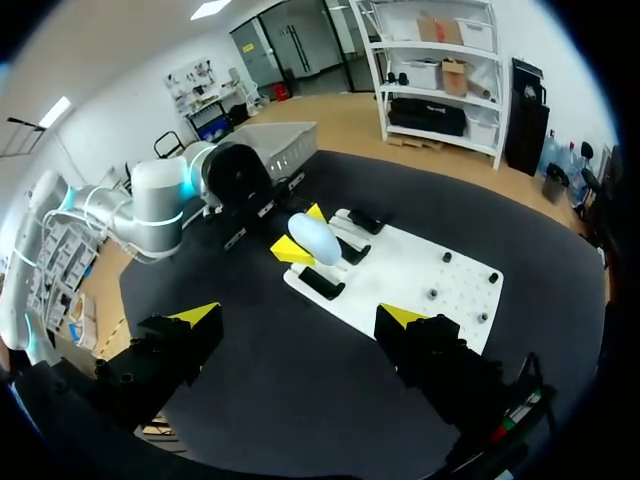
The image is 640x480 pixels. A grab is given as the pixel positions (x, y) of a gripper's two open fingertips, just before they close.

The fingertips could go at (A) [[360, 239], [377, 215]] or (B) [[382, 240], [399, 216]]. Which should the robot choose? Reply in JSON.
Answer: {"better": "A", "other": "slips"}

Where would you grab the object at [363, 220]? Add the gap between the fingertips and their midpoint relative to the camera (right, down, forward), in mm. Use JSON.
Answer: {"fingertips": [[354, 238], [374, 212]], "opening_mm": 59, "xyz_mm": [90, -14, 323]}

